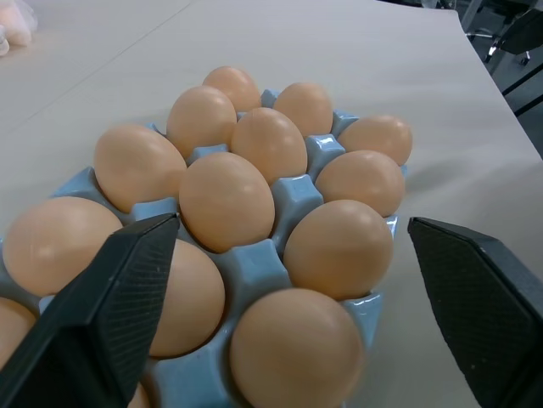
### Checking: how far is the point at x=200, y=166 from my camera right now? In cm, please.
~14.5 centimeters

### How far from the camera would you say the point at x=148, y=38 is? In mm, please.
~379 millimeters

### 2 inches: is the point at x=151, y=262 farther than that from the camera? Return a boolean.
True

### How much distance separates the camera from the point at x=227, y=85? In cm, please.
~22.0 centimeters

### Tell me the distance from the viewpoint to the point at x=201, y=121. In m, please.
~0.183 meters

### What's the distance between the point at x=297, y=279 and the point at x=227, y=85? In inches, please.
~5.7 inches

